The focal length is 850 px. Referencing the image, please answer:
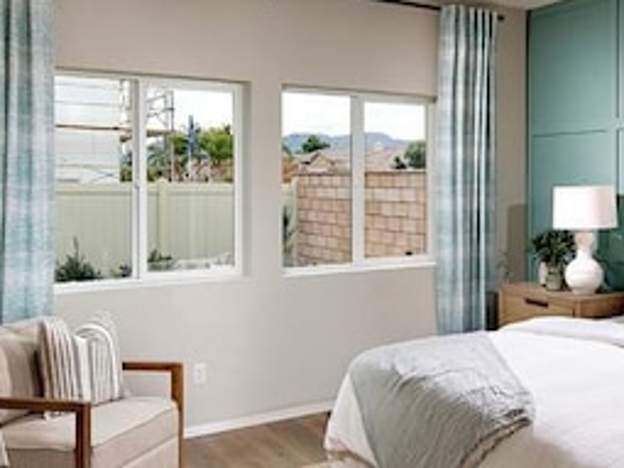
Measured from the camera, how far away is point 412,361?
10.7 ft

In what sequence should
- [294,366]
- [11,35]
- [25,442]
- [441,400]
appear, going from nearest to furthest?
[441,400] → [25,442] → [11,35] → [294,366]

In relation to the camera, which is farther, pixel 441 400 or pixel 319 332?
pixel 319 332

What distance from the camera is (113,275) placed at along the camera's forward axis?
15.9ft

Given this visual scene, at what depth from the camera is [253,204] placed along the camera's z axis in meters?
5.02

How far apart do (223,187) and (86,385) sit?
1.69 meters

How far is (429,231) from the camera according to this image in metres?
5.73

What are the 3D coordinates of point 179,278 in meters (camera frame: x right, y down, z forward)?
(-0.70, 0.26, 4.91)

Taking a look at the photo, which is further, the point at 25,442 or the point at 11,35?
the point at 11,35

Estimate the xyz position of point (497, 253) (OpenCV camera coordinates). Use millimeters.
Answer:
(1282, 132, 5738)

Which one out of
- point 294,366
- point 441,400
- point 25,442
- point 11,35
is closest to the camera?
point 441,400

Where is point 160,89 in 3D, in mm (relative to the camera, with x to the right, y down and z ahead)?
(-785, -763, 4946)

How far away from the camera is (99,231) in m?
4.82

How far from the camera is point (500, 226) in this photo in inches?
228

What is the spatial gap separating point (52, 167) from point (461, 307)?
257 centimetres

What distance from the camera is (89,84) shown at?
15.7 feet

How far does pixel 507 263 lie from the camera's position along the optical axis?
19.1 ft

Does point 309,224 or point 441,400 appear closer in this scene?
point 441,400

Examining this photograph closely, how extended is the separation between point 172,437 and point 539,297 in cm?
236

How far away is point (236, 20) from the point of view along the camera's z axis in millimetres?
4982

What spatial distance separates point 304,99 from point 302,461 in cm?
221

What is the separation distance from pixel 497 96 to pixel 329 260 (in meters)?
1.64

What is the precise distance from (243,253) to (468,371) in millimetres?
2318
